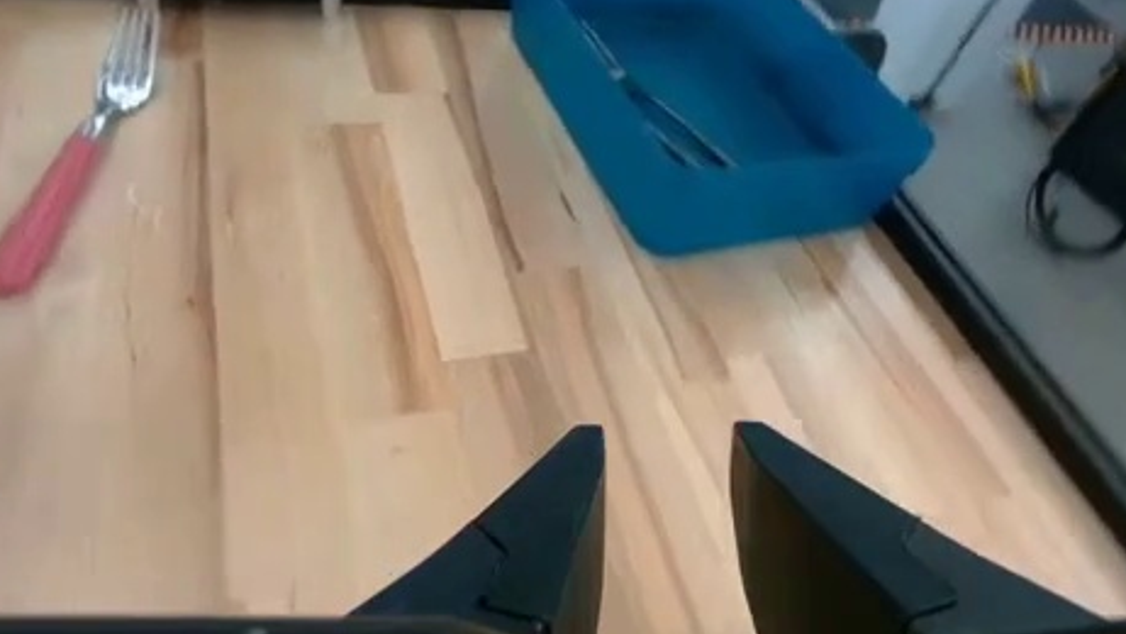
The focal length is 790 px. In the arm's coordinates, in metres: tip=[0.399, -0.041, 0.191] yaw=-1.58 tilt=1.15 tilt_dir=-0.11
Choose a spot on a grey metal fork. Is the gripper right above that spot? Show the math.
Grey metal fork: pixel (25, 249)
Spot straight below the gripper: below the image
Error right in the image ~ -0.225 m
Error up in the image ~ 0.194 m
Image right, in the arm's axes = (cos(yaw), sin(yaw)) = (cos(-1.58), sin(-1.58)) = (-0.009, -1.000)
Image up, in the arm's axes = (-sin(yaw), cos(yaw)) = (1.000, -0.009)
Move = error right * image right + error up * image up = -0.225 * (-0.009, -1.000) + 0.194 * (1.000, -0.009) = (0.196, 0.223) m
New position = tip + move = (0.399, -0.041) + (0.196, 0.223) = (0.595, 0.182) m
Distance to move = sqrt(0.196**2 + 0.223**2) = 0.297 m
Lined up (within 0.02 m)? 0.297 >= 0.02, so no
